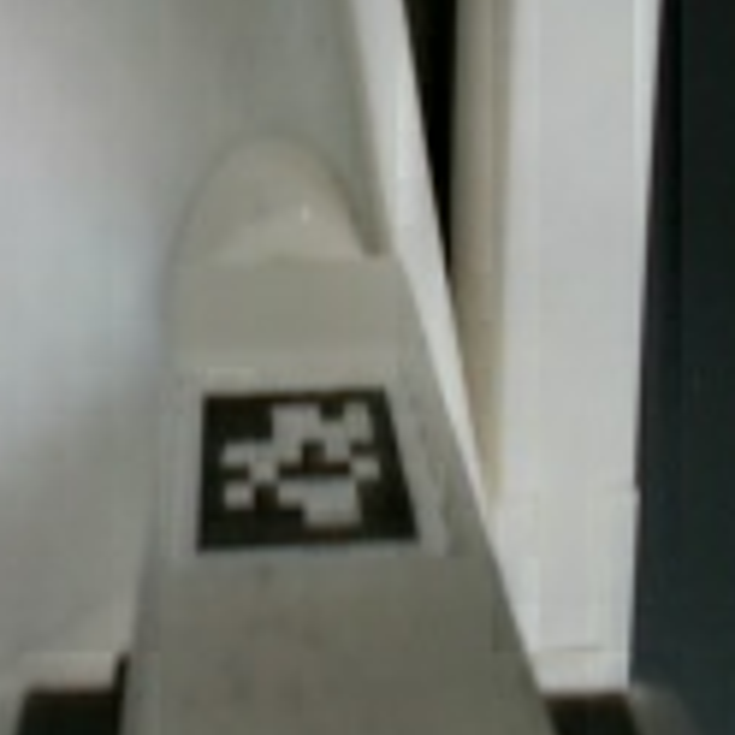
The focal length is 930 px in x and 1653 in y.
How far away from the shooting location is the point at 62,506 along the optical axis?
16.0 cm

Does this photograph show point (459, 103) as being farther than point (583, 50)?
Yes

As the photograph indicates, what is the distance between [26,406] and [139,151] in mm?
32

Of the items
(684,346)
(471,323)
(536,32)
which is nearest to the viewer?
(536,32)

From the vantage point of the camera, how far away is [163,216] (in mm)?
153

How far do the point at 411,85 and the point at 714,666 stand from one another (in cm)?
10.1

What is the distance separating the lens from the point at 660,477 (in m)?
0.181

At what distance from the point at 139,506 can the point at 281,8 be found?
0.055m

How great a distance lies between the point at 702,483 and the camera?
18.2 centimetres

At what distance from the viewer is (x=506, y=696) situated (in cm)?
7.4

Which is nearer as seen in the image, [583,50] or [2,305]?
[583,50]

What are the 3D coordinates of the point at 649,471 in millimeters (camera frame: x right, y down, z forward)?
(51, 10, 180)

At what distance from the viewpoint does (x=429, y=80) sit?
0.158 metres

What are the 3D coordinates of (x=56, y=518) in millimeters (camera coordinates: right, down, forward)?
(-54, 15, 160)

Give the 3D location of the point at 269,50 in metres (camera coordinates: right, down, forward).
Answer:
(-0.016, -0.029, 0.150)

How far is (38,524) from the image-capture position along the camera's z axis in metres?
0.160

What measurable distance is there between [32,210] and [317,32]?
0.050 metres

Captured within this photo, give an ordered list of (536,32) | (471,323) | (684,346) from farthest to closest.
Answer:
(684,346) → (471,323) → (536,32)

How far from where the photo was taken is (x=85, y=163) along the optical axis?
0.488 feet

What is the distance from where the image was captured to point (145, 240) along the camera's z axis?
15.3cm

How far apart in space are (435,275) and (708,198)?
6.2 centimetres

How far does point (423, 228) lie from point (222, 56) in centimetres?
3.9
